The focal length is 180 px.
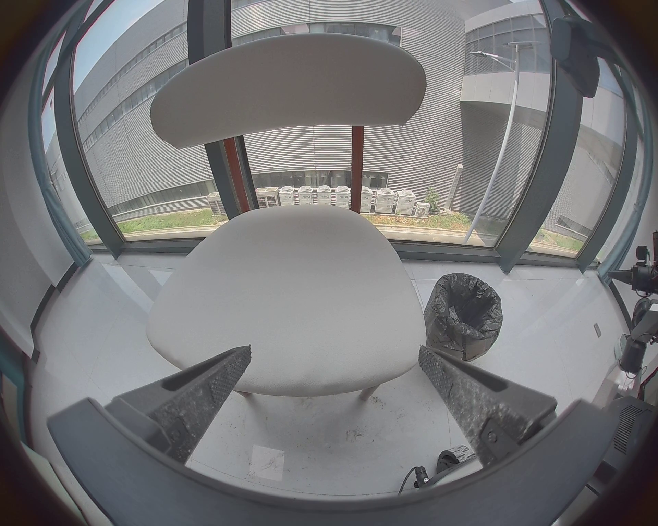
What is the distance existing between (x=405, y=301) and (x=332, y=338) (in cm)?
10.8

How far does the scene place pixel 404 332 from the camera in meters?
0.19

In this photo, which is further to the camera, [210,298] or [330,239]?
[330,239]

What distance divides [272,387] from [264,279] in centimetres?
14.1

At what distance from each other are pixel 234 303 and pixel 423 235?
0.94 meters

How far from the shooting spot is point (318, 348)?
18.5 cm

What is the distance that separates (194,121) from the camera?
0.672 feet

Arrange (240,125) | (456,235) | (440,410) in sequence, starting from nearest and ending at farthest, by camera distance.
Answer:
(240,125) → (440,410) → (456,235)

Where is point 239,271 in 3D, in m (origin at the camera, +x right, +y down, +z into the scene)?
(-0.135, 0.013, 0.255)

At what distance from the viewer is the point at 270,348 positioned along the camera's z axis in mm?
185

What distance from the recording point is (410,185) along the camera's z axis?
703 millimetres

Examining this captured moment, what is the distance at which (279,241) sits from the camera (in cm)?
29.8

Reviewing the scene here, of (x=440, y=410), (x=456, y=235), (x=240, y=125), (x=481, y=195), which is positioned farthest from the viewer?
(x=456, y=235)

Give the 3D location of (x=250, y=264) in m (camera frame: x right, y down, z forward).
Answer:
(-0.120, 0.002, 0.265)

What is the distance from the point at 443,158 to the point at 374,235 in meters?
0.62

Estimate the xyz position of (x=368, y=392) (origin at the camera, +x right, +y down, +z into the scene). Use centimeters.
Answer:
(11.7, 37.7, 44.1)

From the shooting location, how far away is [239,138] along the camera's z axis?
59.2cm

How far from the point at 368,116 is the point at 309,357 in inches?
14.17

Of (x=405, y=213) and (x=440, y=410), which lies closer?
(x=440, y=410)

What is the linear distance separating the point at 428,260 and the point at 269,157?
0.93m

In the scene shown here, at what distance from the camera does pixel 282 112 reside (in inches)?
9.03

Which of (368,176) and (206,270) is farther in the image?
(368,176)

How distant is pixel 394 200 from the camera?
761 millimetres
